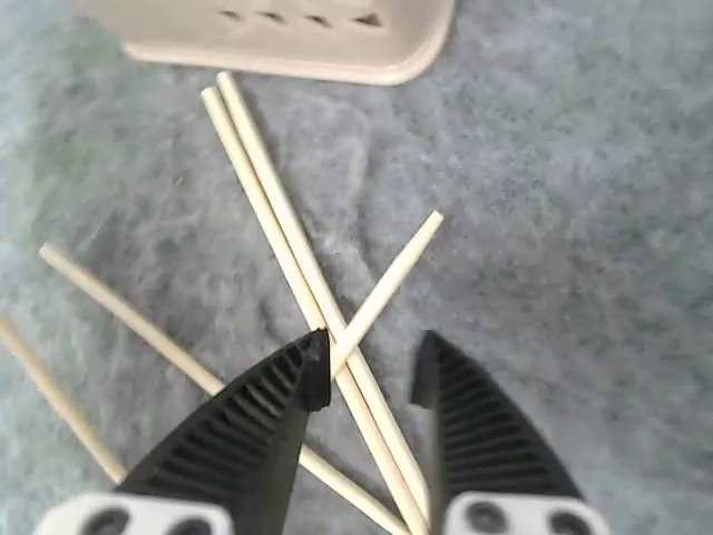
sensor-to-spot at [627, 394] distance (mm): 141
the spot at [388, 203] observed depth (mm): 168
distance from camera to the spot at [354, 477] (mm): 164
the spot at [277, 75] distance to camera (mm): 188
